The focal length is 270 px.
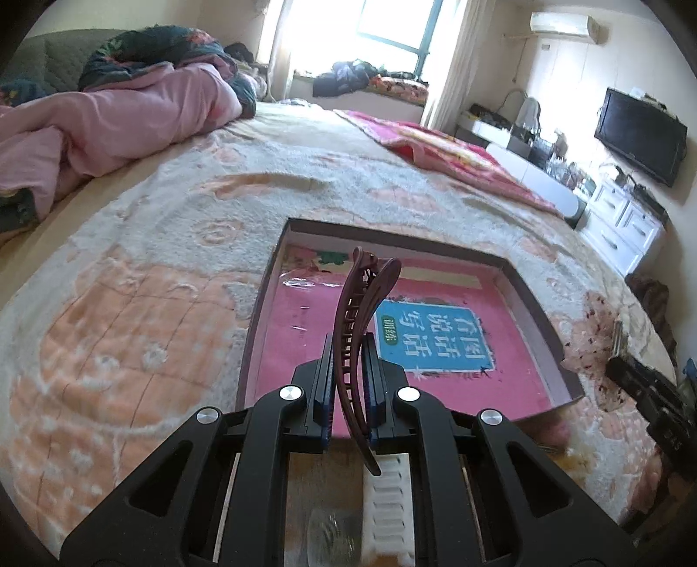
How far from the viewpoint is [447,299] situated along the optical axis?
294 mm

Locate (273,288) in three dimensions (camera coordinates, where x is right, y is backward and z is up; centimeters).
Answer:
(-6.7, -23.6, -0.9)

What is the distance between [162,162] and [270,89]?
2.085 metres

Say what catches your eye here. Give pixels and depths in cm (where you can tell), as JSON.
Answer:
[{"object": "dark brown banana hair clip", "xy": [362, 314]}, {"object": "white comb-like clip", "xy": [388, 502], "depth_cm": 9.9}, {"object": "bow clip", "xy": [597, 349]}, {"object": "shallow box", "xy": [540, 314], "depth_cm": 25.8}]

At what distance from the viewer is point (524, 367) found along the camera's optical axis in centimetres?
23.3

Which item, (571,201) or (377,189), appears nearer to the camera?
(377,189)

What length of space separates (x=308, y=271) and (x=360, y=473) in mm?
201

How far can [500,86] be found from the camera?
2.090 meters

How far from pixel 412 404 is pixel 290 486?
119mm

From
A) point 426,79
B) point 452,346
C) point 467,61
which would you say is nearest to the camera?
point 452,346

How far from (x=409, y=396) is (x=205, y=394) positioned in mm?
154

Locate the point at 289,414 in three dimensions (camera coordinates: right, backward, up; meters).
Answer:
(-0.017, -0.068, -0.039)

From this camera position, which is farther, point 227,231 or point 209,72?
point 209,72

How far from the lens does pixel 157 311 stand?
7.83 inches

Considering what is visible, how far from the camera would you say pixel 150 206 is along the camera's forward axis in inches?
12.16

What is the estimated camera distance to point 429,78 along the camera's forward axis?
2335mm

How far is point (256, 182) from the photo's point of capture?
0.425 metres

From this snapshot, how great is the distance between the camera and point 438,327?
0.252 m
